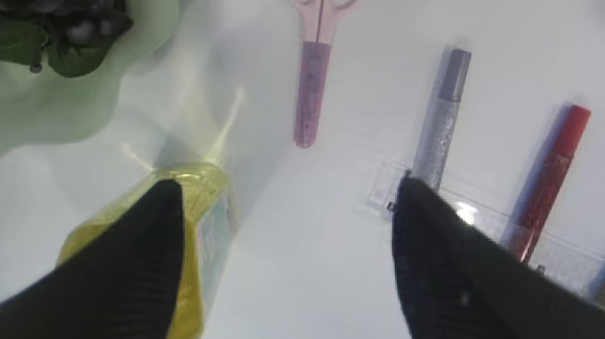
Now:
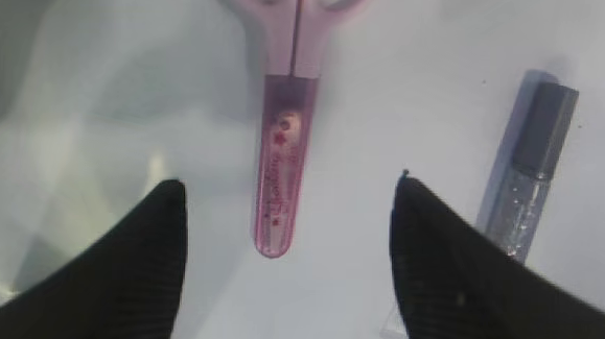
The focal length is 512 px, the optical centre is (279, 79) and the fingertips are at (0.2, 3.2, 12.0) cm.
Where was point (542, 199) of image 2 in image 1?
[456, 112]
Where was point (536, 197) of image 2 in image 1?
[453, 111]
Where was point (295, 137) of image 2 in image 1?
[318, 76]
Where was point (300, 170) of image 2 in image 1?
[321, 95]
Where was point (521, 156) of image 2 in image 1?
[445, 91]
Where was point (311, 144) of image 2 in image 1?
[327, 79]
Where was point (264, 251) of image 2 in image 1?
[300, 144]
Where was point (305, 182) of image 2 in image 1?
[324, 102]
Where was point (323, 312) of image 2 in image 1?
[333, 184]
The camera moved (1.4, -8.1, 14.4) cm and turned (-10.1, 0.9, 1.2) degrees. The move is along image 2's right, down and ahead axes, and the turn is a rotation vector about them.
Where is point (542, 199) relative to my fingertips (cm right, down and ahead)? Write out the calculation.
Same point in image 1: (456, 112)
Lens distortion: small
Corrected for the turn = (456, 112) rotated by (10.1, -0.9, -1.2) degrees = (448, 18)
Disparity in y = 18 - 199 = -181 px
Pixels from centre = 18 - 79 = -61 px
Depth = (focal length * move down - pixels from centre * move ahead) / disparity = (512 * (-8.1) - (-61) * 14.4) / (-181) = (-4147.2 - (-878.4)) / (-181) = -3268.8 / (-181) = 18.1 cm
Right of the camera = (x - centre x) * depth / focal length = (542 - 279) * 18.1 / 512 = 9.3 cm
Down from the camera = (y - centre y) * depth / focal length = (199 - 79) * 18.1 / 512 = 4.2 cm
Offset = (right, down, depth) - fingertips = (9.3, 4.2, 18.1) - (0.2, 3.2, 12.0) = (9.1, 1.0, 6.1) cm
Between the fingers? no
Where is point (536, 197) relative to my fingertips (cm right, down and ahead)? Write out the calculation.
Same point in image 1: (453, 111)
Lens distortion: small
Corrected for the turn = (453, 111) rotated by (10.1, -0.9, -1.2) degrees = (445, 17)
Disparity in y = 17 - 197 = -180 px
Pixels from centre = 17 - 79 = -62 px
Depth = (focal length * move down - pixels from centre * move ahead) / disparity = (512 * (-8.1) - (-62) * 14.4) / (-180) = (-4147.2 - (-892.8)) / (-180) = -3254.4 / (-180) = 18.1 cm
Right of the camera = (x - centre x) * depth / focal length = (536 - 279) * 18.1 / 512 = 9.1 cm
Down from the camera = (y - centre y) * depth / focal length = (197 - 79) * 18.1 / 512 = 4.2 cm
Offset = (right, down, depth) - fingertips = (9.1, 4.2, 18.1) - (0.2, 3.2, 12.0) = (8.9, 1.0, 6.1) cm
Between the fingers? no
